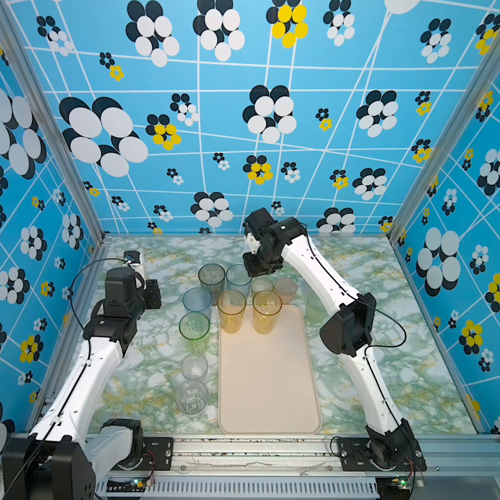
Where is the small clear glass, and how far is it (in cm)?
(193, 366), 89.0 cm
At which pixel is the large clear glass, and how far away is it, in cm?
(191, 396), 83.8 cm
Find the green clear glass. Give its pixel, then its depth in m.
(193, 327), 0.908 m
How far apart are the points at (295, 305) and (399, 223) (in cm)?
56.4
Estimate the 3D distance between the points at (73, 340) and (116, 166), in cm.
58.6
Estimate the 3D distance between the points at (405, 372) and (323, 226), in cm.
59.8
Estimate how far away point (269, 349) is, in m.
0.921
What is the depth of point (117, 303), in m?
0.607
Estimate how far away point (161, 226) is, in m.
1.248
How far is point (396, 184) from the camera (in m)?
1.083
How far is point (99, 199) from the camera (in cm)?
113.8
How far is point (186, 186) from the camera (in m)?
1.102
